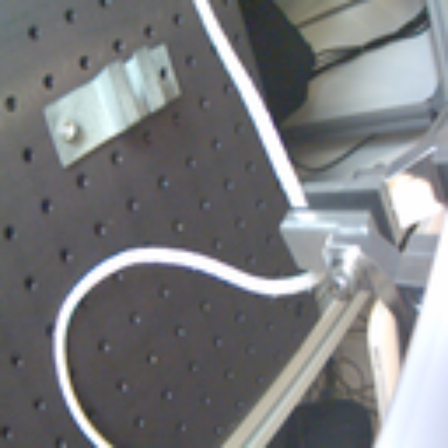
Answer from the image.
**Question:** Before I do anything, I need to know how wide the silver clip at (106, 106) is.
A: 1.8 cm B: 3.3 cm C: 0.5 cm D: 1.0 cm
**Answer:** B

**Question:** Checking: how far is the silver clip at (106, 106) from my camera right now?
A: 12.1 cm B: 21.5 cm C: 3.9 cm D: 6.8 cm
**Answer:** B

